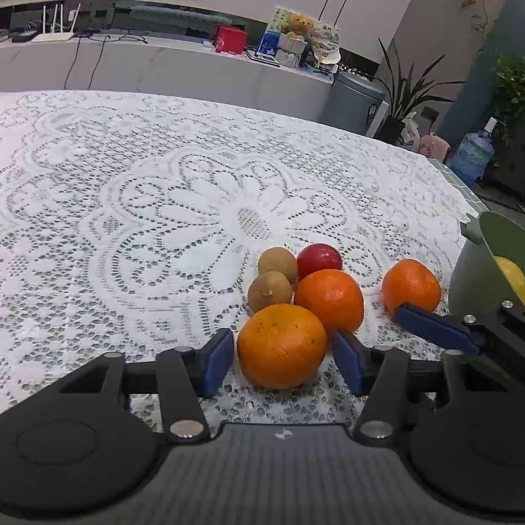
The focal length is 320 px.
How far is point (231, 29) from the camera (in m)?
1.257
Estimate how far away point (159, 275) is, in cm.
19.3
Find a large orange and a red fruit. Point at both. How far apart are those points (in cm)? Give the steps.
Large orange: pixel (407, 282), depth ≈ 21.8 cm
Red fruit: pixel (318, 256), depth ≈ 20.9 cm
Offset in the image plane ≈ 6.8 cm
Depth offset = 21.8 - 20.9 = 0.9 cm
Distance = sqrt(offset in the image plane^2 + depth offset^2) = sqrt(6.8^2 + 0.9^2) = 6.9 cm
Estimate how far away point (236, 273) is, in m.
0.216
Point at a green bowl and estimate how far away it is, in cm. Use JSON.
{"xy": [480, 286], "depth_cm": 20.0}
